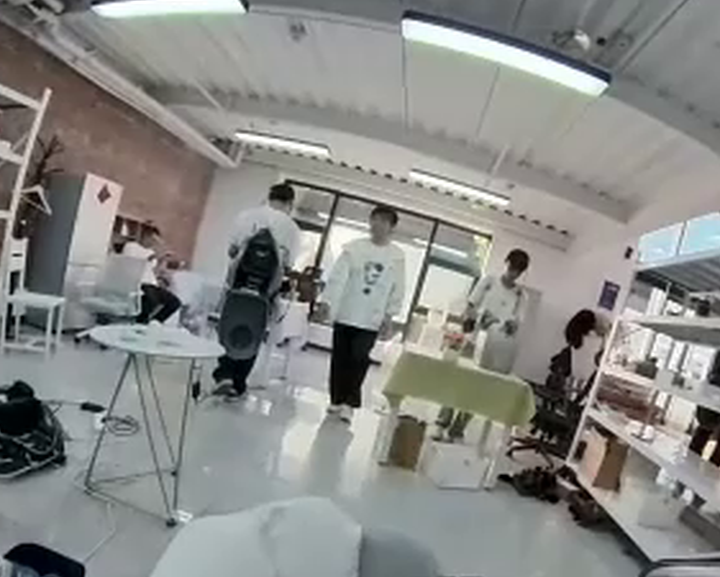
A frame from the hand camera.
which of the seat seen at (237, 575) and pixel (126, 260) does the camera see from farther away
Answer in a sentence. Of the pair the seat seen at (237, 575) and pixel (126, 260), the one farther out is pixel (126, 260).
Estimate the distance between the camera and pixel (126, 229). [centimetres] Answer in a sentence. The distance between the camera and pixel (126, 229) comes out to 474 cm.
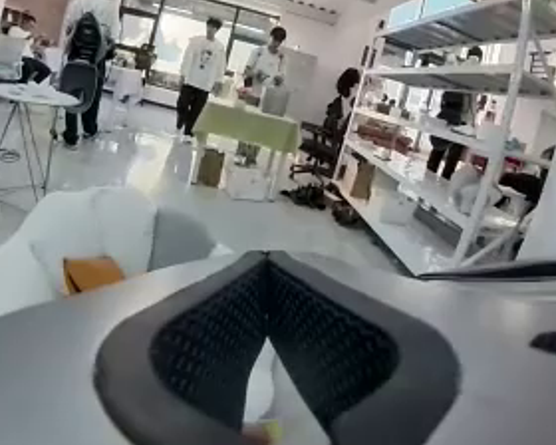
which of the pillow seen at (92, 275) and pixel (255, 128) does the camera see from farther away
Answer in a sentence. Of the pair the pillow seen at (92, 275) and pixel (255, 128), the one farther out is pixel (255, 128).
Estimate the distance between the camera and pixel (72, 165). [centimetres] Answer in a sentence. The distance between the camera and pixel (72, 165) comes out to 217 cm.
